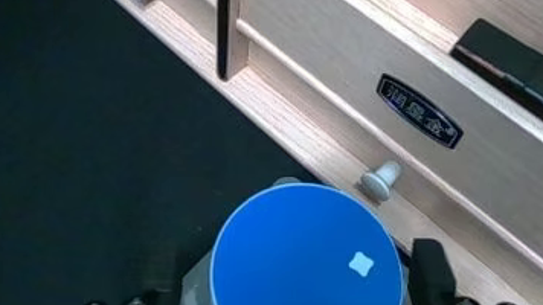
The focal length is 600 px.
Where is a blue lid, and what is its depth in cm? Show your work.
Position in the image: (305, 279)
Edge pixels: (211, 280), (401, 280)
Span in pixels = 401 − 211 = 190 px
Actual span ≈ 5.2 cm
Distance = focal length × actual span ÷ span in pixels = 600 × 5.2 ÷ 190 = 16.4 cm
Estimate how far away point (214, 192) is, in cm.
23.6
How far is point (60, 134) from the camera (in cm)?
24.6
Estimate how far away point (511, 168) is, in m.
0.169
